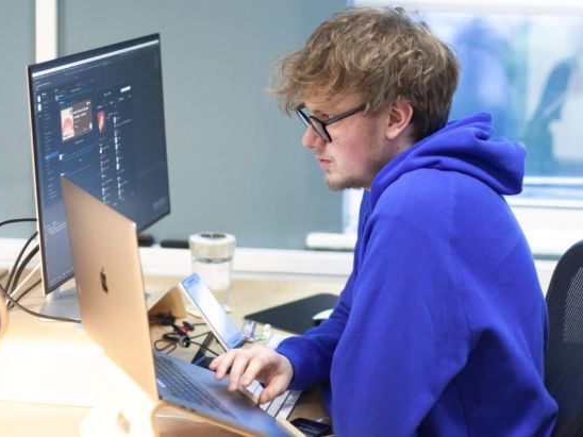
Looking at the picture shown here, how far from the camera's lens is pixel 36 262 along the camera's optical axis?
251 cm

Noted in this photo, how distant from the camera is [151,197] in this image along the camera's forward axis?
2143 mm

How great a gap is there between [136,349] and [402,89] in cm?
64

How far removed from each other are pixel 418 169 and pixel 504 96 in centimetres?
129

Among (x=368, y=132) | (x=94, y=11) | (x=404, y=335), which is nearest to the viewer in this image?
(x=404, y=335)

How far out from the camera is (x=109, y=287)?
1291mm

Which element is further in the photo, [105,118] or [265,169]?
[265,169]

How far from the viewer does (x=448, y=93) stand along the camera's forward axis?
1652mm

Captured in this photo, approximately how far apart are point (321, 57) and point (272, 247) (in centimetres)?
108

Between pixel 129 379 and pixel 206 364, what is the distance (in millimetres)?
512

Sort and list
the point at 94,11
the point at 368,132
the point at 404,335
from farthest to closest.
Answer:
the point at 94,11, the point at 368,132, the point at 404,335

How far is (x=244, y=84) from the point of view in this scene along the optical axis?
2566mm

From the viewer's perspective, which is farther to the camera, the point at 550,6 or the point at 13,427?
the point at 550,6

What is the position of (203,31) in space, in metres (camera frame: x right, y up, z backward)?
(-0.22, 0.47, -2.55)

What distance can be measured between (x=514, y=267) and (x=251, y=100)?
4.06 ft

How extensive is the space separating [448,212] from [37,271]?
114 centimetres

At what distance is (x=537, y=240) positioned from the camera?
104 inches

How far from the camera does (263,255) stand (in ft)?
8.54

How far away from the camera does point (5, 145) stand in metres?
2.63

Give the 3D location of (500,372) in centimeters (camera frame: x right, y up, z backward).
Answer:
(30, -22, -144)

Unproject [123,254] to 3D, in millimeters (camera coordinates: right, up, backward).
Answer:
(-195, -42, -1180)

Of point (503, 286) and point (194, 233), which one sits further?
point (194, 233)

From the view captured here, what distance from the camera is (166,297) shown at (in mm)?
2078
